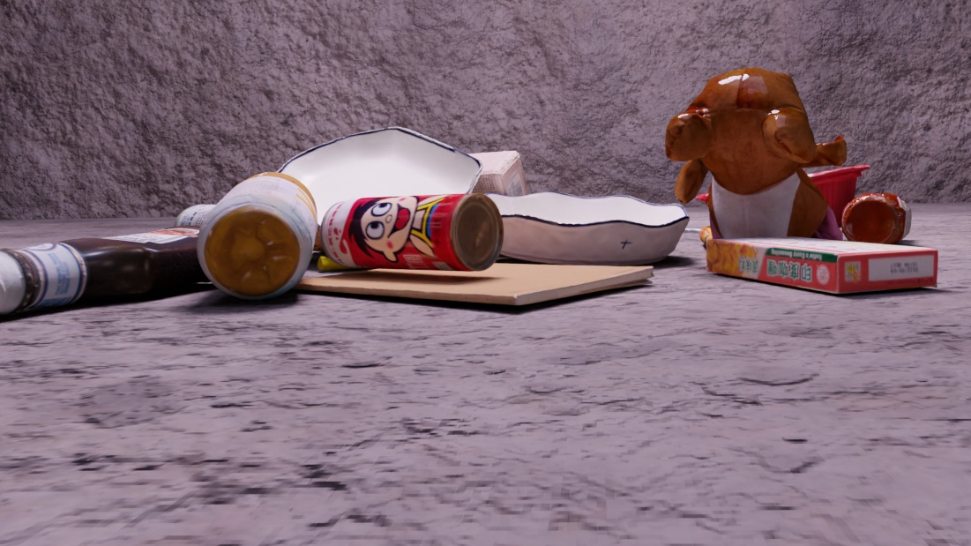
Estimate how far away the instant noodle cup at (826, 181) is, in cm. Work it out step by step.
Opposite edges: (696, 199), (869, 165)
Actual span ≈ 19.8 cm
Apparent span = √((869 − 696)² + (199 − 165)²) = 176 px
Focal length ≈ 810 px
Depth = focal length × actual span / apparent span = 810 × 19.8 / 176 = 91.1 cm
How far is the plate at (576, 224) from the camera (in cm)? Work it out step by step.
Opposite edges: (500, 213), (688, 222)
Actual span ≈ 17.5 cm
Apparent span = √((688 − 500)² + (222 − 213)²) = 188 px
Depth = focal length × actual span / apparent span = 810 × 17.5 / 188 = 75.4 cm
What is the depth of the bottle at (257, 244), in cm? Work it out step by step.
Opposite edges: (259, 173), (259, 299)
Actual span ≈ 8.9 cm
Apparent span = 299 − 173 = 126 px
Depth = focal length × actual span / apparent span = 810 × 8.9 / 126 = 57.2 cm
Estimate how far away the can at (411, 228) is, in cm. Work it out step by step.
Opposite edges: (321, 232), (503, 232)
Actual span ≈ 13.0 cm
Apparent span = 503 − 321 = 182 px
Depth = focal length × actual span / apparent span = 810 × 13.0 / 182 = 57.9 cm
